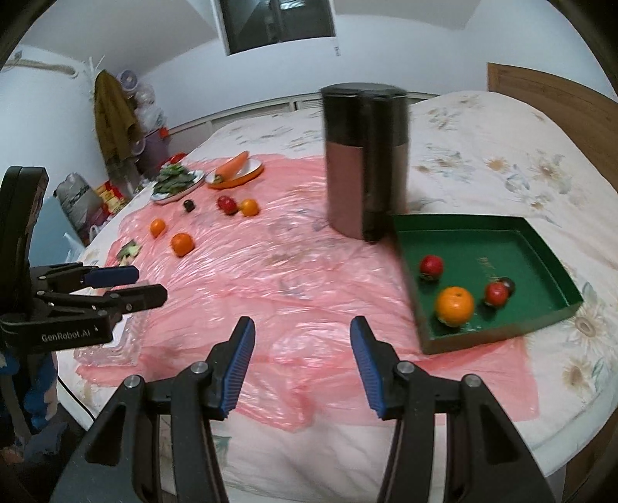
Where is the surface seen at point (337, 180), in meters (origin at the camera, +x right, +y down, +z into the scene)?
(0.052, -0.120, 0.344)

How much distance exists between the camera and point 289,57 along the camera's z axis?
142.6 cm

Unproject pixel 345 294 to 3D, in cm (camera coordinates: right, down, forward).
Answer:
(5.1, 4.1, 27.7)

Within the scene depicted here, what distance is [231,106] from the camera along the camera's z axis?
175.5cm

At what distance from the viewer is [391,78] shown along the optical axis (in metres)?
1.446

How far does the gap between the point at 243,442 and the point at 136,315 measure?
0.793 feet

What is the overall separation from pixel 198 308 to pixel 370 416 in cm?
23.9

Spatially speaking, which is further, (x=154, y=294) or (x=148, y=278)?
(x=148, y=278)

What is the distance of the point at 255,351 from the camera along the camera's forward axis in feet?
0.756

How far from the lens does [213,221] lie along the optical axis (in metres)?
0.464

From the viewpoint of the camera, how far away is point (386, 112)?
19.7 cm

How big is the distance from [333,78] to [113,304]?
211.2 centimetres

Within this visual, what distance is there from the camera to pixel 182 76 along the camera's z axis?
149.3 cm

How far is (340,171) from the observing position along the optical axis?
32.8cm

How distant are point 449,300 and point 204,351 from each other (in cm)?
26.9

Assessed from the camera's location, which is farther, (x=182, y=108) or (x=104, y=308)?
(x=182, y=108)

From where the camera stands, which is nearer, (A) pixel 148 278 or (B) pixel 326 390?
(B) pixel 326 390

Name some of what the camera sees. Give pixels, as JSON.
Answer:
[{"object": "green tray", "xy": [548, 255]}]
